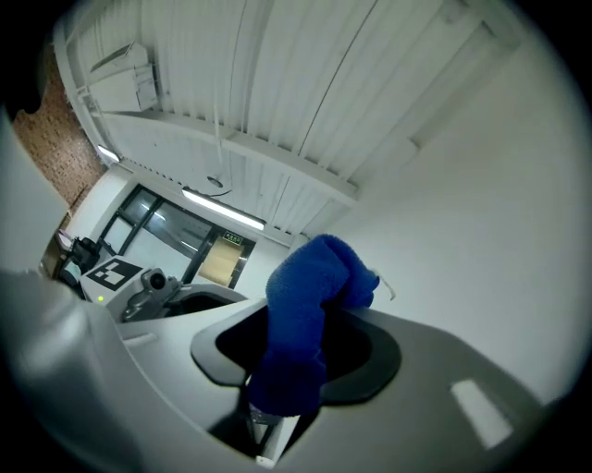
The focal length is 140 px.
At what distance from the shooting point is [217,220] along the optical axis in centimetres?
253.2

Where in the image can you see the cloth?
(301, 315)

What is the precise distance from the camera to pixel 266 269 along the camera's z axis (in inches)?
92.26

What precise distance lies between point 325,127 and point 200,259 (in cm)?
277.0

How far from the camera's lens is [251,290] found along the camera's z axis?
2.123 meters

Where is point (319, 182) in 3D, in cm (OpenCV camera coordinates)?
(19.6, -42.6, 114.9)

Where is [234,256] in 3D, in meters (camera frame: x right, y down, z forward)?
(-1.181, 0.460, 2.513)

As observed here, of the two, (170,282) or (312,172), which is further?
(312,172)

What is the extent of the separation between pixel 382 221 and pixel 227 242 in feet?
8.517

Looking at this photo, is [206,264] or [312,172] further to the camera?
[206,264]

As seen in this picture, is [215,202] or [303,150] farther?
[215,202]

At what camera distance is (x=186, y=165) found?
5.713 ft

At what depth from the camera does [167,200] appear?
8.178ft

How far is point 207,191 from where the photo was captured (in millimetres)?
2154

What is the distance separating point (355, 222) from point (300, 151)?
2.650 ft

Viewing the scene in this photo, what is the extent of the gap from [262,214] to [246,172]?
85.6 centimetres

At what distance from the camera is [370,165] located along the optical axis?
3.485 feet

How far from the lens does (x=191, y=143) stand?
4.423 ft
